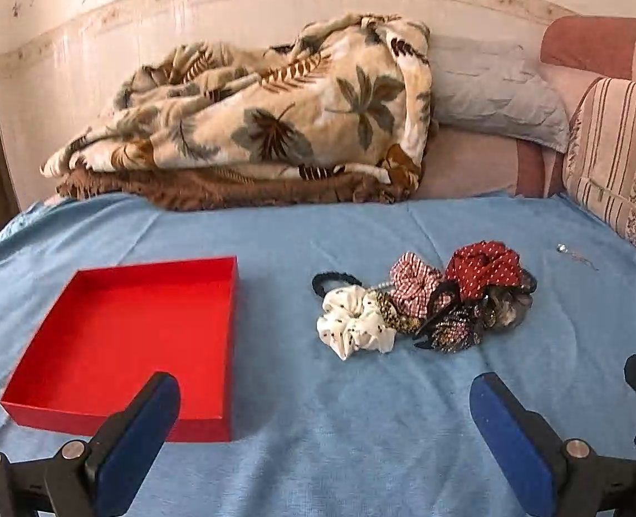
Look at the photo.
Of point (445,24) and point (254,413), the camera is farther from point (445,24).
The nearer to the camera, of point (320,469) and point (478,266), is point (320,469).
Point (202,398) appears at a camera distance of twenty-seven centimetres.
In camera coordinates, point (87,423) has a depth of twenty-one centimetres.
